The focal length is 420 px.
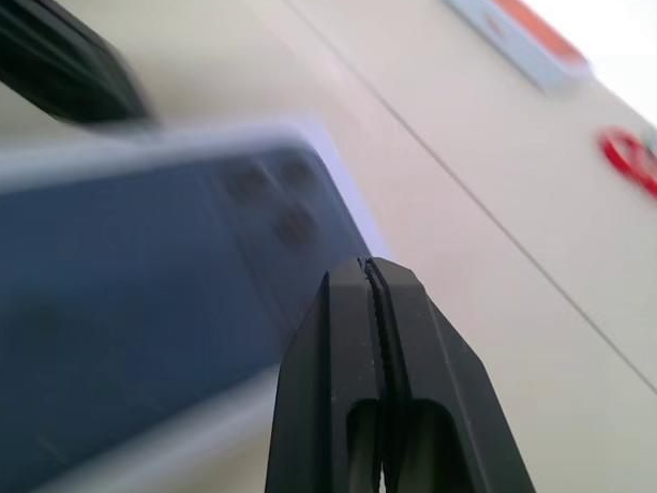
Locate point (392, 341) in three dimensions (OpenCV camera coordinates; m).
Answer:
(0.010, 0.015, 0.066)

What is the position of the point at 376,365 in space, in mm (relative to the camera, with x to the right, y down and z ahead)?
(7, 18, 64)

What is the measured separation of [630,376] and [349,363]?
0.825 ft

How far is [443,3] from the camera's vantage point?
0.490 metres

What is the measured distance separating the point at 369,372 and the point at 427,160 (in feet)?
0.821

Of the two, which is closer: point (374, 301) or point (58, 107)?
point (374, 301)

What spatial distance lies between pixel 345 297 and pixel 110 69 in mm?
124

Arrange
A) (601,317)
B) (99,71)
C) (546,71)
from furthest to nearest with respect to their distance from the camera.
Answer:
(546,71) > (601,317) > (99,71)

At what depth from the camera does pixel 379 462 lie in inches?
2.48

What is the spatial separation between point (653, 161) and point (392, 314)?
1.695 feet

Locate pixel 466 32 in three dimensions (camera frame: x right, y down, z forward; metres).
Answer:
(0.154, -0.238, 0.466)

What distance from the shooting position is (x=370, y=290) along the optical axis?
7.8 centimetres

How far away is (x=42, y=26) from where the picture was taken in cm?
13.1

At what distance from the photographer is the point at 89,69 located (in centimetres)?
13.7

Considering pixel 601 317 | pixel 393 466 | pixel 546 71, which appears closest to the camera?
pixel 393 466

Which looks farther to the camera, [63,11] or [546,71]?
[546,71]

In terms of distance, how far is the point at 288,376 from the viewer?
0.064 meters

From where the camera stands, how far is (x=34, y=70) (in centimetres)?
13.4

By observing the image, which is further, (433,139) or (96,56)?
(433,139)

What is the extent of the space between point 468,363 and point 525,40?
0.480m

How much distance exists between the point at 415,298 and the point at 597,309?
24.7cm

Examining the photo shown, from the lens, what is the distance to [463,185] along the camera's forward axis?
289 mm

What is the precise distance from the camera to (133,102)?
14.3cm
